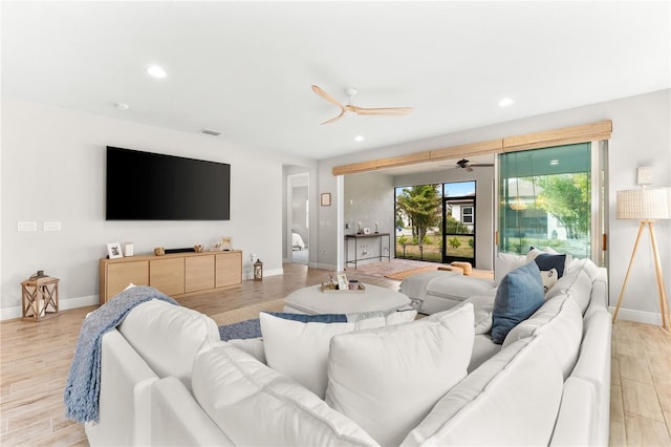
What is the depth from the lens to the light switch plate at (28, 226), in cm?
372.1
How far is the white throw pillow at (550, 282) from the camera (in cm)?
248.8
